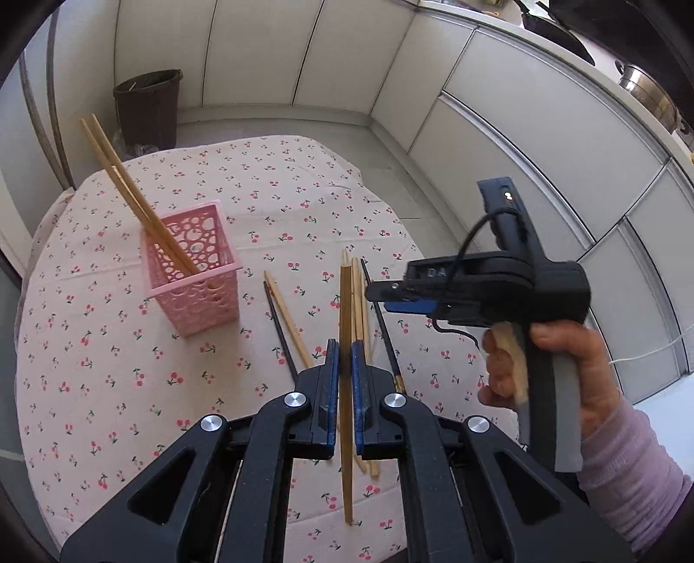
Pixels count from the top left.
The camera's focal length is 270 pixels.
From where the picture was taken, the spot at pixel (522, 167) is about 0.578 m away.
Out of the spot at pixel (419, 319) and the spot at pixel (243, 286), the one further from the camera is the spot at pixel (419, 319).
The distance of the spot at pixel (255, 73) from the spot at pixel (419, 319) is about 1.111 m.
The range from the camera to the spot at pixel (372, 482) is 0.207 m.
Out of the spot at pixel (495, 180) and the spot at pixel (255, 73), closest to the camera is the spot at pixel (495, 180).
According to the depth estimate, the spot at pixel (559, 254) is 0.533 m from the camera.
